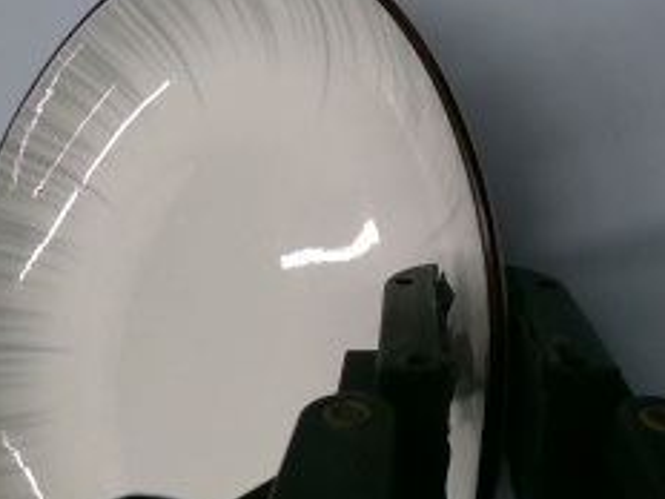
**Quick one: depth of the spot at 336,256? Give it in millimetres. Roughly is fine.**
133 mm

**How far is the spot at 336,245 from where the picture was taken? Give it in millimetres. Roughly is fine.**
133 mm

**Tell me the distance from the viewpoint to the spot at 623,24. Give it in millimetres. Roughly is fine.**
110 mm

**Say the depth of the spot at 93,391. Give it in millimetres. Roughly is fine.**
195 mm

